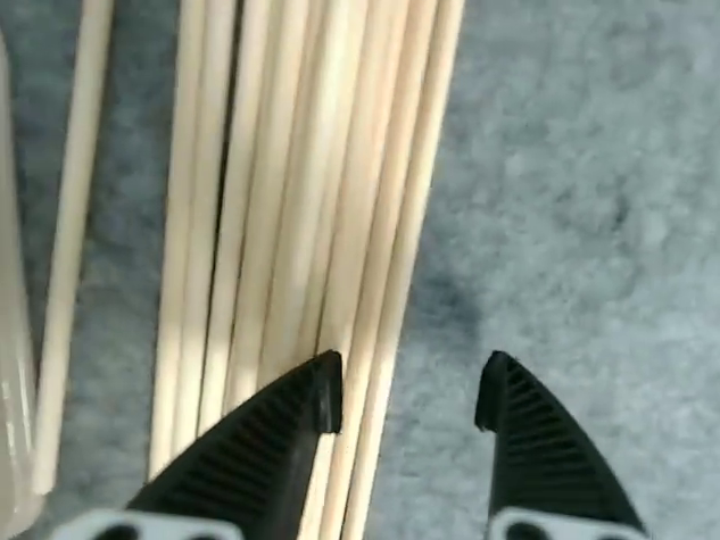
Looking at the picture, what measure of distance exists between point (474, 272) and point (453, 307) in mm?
10

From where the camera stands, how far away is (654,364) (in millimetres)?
129

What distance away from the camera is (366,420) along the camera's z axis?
13.4 cm

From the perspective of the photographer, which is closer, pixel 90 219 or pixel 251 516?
pixel 251 516

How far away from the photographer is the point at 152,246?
126 mm

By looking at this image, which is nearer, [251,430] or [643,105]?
[251,430]

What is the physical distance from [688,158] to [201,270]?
0.387 feet

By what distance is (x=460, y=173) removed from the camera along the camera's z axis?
120mm

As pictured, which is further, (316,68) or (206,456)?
(316,68)

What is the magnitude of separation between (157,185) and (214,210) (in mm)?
14

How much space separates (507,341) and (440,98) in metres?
0.061

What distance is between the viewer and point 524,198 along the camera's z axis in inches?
4.75

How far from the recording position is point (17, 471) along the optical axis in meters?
0.140

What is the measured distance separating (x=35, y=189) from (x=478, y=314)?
0.111 metres

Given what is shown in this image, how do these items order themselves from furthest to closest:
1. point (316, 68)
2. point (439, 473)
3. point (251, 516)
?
point (439, 473)
point (316, 68)
point (251, 516)

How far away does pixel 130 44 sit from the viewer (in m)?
0.116

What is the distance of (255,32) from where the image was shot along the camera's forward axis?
11.4cm

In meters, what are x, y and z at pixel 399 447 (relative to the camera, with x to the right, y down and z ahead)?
(0.011, 0.047, 0.136)

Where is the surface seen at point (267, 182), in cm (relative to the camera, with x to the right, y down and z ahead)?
(-2.2, -2.1, 12.1)

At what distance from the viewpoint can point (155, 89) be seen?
11.8 centimetres

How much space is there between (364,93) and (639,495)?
12.7 centimetres

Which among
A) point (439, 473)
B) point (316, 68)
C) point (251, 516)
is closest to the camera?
point (251, 516)

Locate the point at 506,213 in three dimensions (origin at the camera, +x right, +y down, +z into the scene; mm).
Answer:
(35, -14, 122)
